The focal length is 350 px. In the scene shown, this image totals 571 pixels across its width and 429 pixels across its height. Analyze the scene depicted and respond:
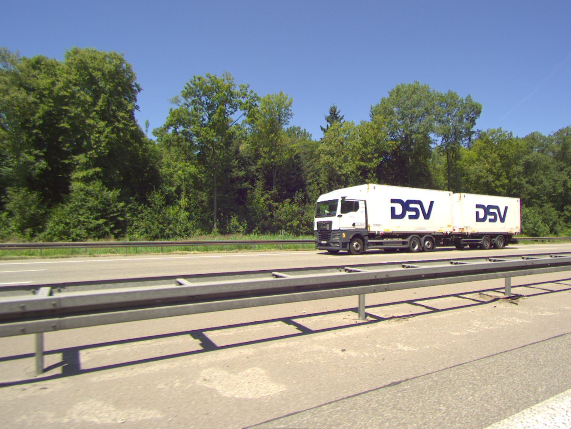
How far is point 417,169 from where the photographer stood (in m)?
69.6

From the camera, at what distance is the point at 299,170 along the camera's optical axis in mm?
57818

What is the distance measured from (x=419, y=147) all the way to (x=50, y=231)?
5434cm

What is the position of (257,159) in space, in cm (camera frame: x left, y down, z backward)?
(453, -865, -5822)

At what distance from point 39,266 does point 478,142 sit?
78708mm

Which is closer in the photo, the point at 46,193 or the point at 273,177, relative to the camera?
the point at 46,193

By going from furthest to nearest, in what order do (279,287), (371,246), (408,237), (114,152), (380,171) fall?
(380,171)
(114,152)
(408,237)
(371,246)
(279,287)

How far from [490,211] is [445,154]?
43210 mm

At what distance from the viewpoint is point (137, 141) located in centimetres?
4192

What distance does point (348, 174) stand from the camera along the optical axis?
68.2 metres

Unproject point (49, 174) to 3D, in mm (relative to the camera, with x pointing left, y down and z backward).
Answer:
(25942, -4249, -39294)

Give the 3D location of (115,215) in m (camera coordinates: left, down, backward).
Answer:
(16.72, 0.07, -35.02)

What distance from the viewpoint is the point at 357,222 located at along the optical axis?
66.2 ft

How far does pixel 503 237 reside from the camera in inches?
1106

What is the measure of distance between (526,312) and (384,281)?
2.63 metres

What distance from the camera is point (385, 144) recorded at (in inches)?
2621

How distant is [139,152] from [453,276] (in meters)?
47.0

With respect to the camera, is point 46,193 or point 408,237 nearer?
point 408,237

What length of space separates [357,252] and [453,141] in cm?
4981

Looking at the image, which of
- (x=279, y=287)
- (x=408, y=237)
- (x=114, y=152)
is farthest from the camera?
(x=114, y=152)

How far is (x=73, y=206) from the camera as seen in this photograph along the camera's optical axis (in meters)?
34.5

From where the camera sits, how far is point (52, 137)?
41.5 metres

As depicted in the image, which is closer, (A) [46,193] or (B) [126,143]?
(A) [46,193]
